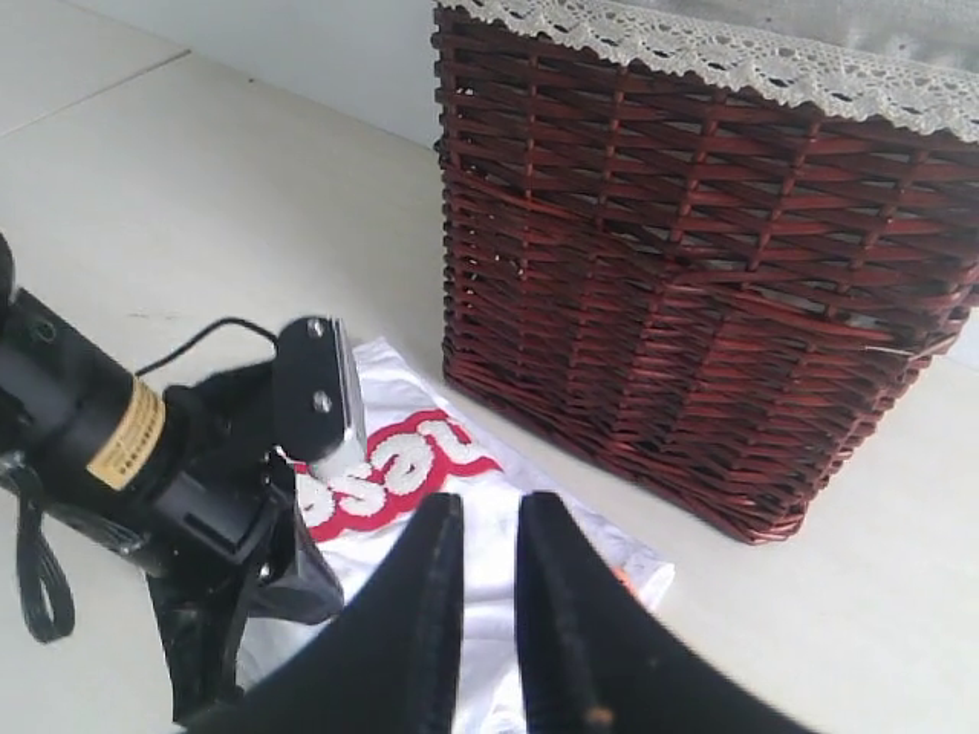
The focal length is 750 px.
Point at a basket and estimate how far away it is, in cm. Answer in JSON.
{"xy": [701, 279], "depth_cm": 37.6}
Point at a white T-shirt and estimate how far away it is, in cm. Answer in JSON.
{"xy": [426, 450], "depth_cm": 54.6}
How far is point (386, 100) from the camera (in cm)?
82.5
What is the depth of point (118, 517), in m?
0.303
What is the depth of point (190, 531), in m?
0.314
